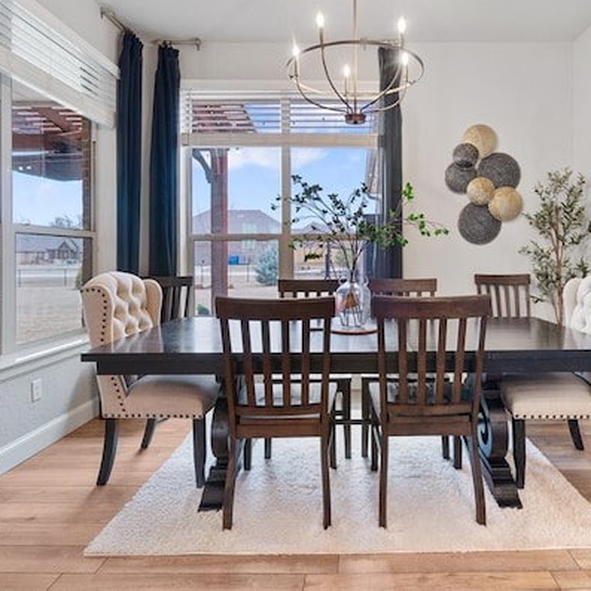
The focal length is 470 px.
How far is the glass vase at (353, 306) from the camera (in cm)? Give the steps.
Endpoints: (351, 273), (354, 332)
Actual span ≈ 30.8 cm
Apparent span = √((354 - 351)² + (332 - 273)²) = 59 px
Distance = focal length × actual span / apparent span = 470 × 30.8 / 59 = 245.4 cm
